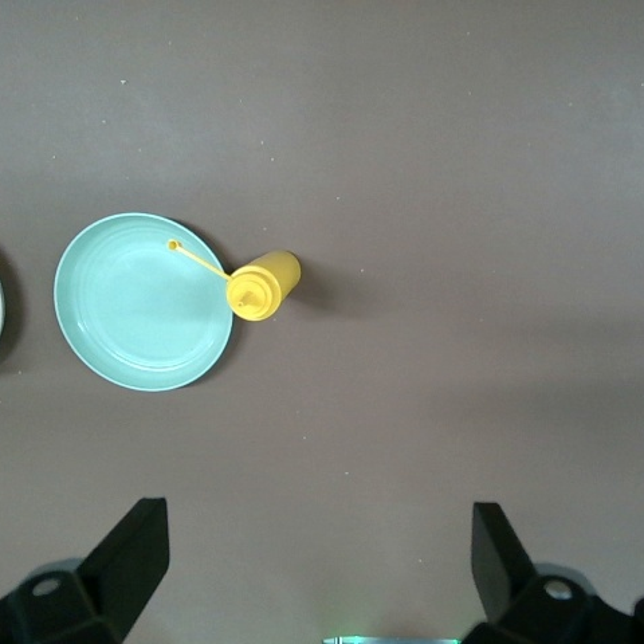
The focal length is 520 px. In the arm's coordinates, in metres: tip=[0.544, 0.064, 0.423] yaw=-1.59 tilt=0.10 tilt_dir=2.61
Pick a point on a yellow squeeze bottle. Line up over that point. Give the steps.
Yellow squeeze bottle: at (263, 285)
Spot straight below the gripper: (362, 302)
Gap right in the image ~ -0.077 m
Gap up in the image ~ 0.040 m
Image right, in the arm's axes = (cos(yaw), sin(yaw)) = (cos(-1.59), sin(-1.59)) = (-0.019, -1.000)
Image up, in the arm's axes = (-sin(yaw), cos(yaw)) = (1.000, -0.019)
Move = gap right * image right + gap up * image up = -0.077 * (-0.019, -1.000) + 0.040 * (1.000, -0.019) = (0.041, 0.076) m
New position = tip + move = (0.544, 0.064) + (0.041, 0.076) = (0.585, 0.140) m
Distance to move = sqrt(0.041**2 + 0.076**2) = 0.086 m
Lined up to begin with (within 0.02 m)? 0.086 >= 0.02, so no
